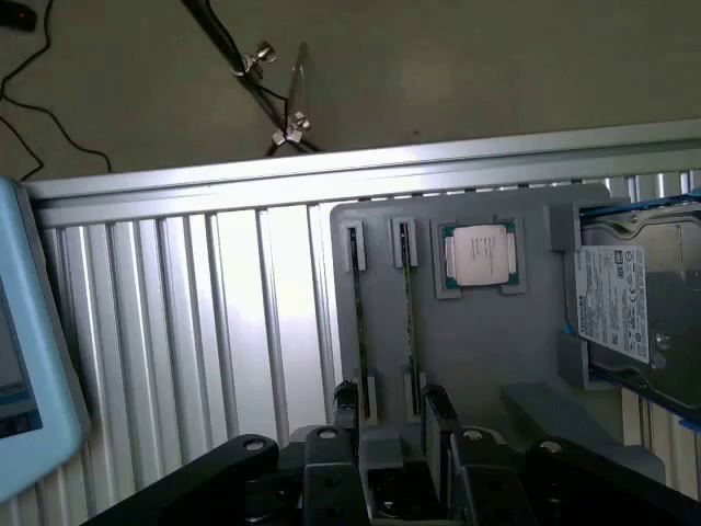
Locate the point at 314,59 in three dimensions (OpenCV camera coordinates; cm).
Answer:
(-9.5, -56.7, 117.0)

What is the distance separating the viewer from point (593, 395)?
0.319 metres

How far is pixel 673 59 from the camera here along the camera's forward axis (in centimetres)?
115.0

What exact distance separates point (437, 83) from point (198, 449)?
43.77 inches

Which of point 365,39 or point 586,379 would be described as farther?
point 365,39

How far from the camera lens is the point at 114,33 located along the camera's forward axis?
3.937 feet

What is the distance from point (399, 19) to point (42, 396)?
1212 mm

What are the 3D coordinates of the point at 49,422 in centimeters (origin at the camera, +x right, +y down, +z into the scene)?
(-20.9, 10.8, 29.6)

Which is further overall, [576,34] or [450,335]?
[576,34]

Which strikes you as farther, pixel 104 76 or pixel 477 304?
pixel 104 76

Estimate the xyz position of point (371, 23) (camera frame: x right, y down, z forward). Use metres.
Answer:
(0.060, -0.666, 1.168)

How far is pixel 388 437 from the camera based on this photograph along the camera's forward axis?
320 mm

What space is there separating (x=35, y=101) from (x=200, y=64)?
484 millimetres

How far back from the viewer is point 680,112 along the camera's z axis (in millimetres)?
1150

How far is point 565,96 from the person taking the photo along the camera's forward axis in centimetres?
116.1

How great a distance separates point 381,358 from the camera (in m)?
0.320

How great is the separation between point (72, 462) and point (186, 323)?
146mm

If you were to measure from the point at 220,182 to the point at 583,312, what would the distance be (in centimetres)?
27.5

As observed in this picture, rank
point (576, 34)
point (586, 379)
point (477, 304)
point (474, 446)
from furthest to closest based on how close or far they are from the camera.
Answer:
1. point (576, 34)
2. point (477, 304)
3. point (586, 379)
4. point (474, 446)

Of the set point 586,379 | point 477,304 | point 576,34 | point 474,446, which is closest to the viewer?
point 474,446

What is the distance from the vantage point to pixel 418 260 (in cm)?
31.5

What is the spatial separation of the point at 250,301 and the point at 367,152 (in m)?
0.144

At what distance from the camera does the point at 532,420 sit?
25.8 cm
